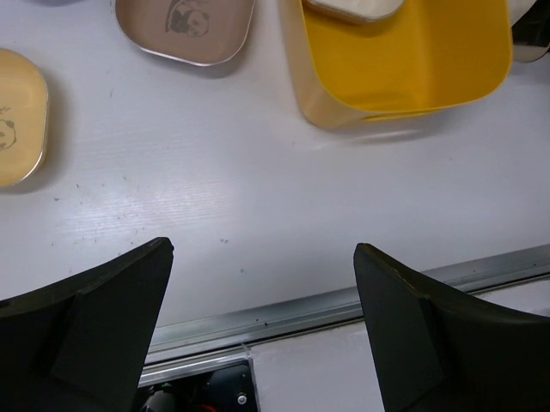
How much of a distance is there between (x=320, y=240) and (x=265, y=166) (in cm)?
11.2

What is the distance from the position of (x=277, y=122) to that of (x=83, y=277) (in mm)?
341

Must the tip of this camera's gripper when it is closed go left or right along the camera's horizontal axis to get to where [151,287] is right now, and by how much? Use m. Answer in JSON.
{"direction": "left", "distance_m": 0.041}

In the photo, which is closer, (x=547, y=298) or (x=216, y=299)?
(x=216, y=299)

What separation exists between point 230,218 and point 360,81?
0.236m

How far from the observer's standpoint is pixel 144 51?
14.56 inches

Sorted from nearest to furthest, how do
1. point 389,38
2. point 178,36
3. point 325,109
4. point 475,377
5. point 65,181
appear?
point 475,377
point 325,109
point 65,181
point 178,36
point 389,38

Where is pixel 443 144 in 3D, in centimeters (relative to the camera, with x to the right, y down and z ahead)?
(22.0, -8.5, 44.0)

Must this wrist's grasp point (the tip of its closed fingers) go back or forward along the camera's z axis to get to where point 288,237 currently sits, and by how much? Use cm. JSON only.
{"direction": "forward", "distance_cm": 25.5}

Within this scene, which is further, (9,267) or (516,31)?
(516,31)

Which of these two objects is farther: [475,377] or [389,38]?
[389,38]

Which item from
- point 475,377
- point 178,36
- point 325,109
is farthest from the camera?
point 178,36

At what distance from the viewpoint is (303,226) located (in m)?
0.408

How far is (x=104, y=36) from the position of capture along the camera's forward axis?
0.384 metres

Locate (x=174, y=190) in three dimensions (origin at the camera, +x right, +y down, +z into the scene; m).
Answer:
(-0.116, -0.021, 0.387)

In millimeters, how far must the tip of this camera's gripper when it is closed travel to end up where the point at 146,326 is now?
56

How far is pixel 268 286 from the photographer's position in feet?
1.308

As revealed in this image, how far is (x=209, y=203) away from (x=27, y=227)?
19.6 cm

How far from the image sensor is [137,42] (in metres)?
0.370

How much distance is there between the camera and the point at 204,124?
15.59 inches

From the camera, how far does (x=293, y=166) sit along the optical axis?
1.342 feet

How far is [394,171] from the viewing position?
428 millimetres

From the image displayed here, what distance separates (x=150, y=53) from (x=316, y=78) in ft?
0.698

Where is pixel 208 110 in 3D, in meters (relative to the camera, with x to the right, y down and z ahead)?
(-0.078, -0.117, 0.397)

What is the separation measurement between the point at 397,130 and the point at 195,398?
403mm

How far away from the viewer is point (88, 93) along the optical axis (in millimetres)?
378

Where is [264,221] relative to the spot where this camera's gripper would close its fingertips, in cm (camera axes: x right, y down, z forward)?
(-0.7, -0.2, 25.2)
